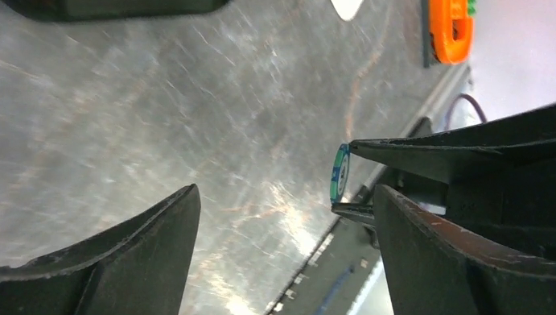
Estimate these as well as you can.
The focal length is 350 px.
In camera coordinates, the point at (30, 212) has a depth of 18.5 centimetres.
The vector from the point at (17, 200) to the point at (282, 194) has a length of 19.3 centimetres.
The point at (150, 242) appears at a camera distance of 9.6 centimetres.
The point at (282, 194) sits 31.7 centimetres from the camera.
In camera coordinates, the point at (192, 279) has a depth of 26.1 centimetres.
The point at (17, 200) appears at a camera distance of 18.0 centimetres.
